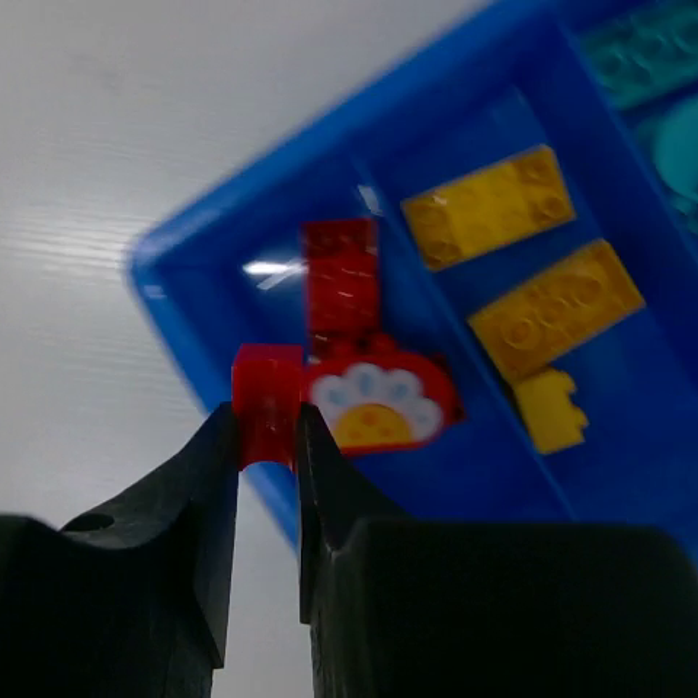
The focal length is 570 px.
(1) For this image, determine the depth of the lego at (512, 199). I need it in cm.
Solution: 24.7 centimeters
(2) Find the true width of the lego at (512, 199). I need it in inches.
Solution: 1.3 inches
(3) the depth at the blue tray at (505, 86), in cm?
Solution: 25.2 centimeters
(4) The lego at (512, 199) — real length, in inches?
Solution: 2.6 inches
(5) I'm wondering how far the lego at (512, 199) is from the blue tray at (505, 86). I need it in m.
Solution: 0.052 meters
